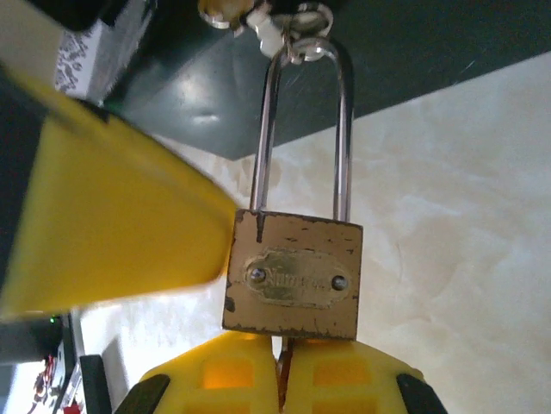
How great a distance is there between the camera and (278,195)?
0.17m

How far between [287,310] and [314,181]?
0.10m

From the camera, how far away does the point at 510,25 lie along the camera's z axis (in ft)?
0.29

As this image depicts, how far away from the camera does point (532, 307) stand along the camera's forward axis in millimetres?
88

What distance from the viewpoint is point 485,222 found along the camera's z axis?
0.10 meters

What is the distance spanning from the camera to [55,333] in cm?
43.4

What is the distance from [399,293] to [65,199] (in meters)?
0.10

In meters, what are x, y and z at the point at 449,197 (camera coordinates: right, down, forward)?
(0.056, -0.003, 0.109)

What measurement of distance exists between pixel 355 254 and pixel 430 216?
5.4 cm

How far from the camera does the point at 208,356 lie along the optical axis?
0.232ft

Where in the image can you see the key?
[282, 354]

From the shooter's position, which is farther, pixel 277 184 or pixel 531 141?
pixel 277 184

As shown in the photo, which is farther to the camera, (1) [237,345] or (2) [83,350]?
(2) [83,350]

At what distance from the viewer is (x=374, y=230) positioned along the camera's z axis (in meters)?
0.13

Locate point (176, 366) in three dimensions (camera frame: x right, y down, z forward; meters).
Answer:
(-0.020, 0.032, 0.067)

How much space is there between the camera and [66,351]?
0.41m

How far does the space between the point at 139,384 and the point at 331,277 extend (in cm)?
4.2

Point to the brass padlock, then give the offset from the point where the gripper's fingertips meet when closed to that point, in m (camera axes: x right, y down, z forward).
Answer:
[293,276], offset (0.002, -0.021, -0.023)
